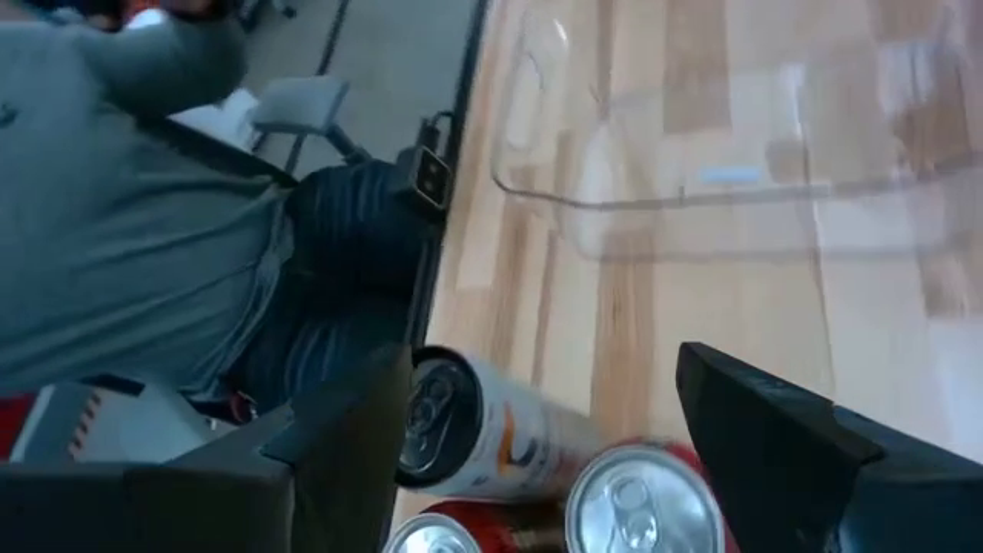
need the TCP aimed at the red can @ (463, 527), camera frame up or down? Direction: down.
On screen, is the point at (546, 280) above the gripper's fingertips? Yes.
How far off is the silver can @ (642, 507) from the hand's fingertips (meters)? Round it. About 0.10 metres straight-line.
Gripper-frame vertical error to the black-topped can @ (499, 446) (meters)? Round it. You'd move 0.07 metres down.
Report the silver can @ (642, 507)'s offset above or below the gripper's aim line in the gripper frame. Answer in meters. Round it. Move 0.08 metres down.
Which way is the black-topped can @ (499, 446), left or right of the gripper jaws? Left, no doubt.
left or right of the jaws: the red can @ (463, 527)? Left!
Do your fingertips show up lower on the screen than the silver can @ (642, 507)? No.
